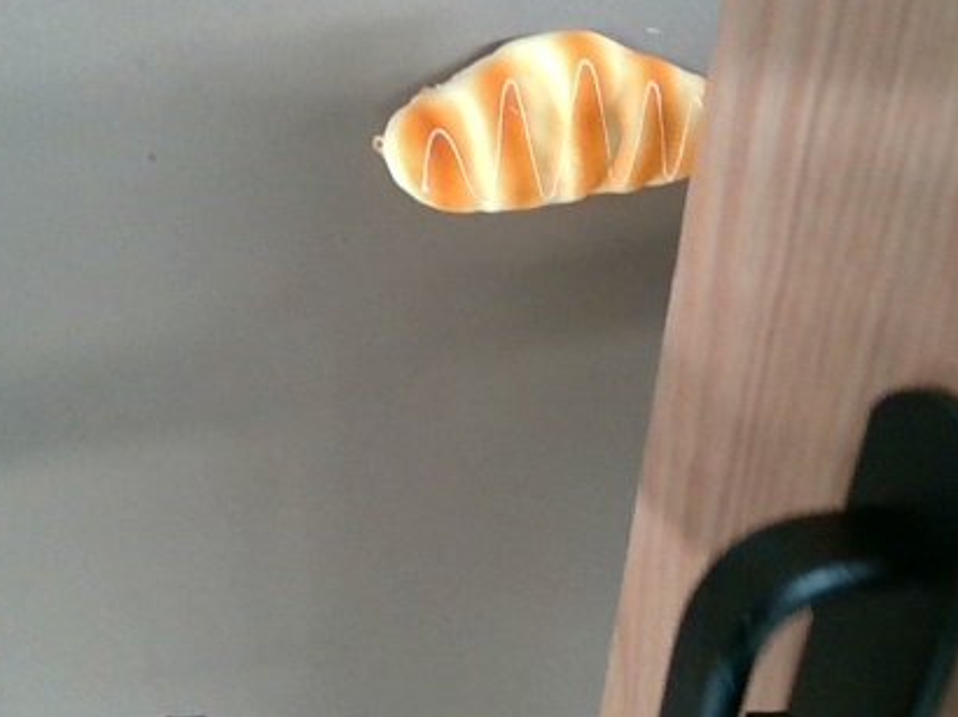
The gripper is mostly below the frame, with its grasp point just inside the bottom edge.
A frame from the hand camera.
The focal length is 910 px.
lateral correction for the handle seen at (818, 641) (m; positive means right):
0.060
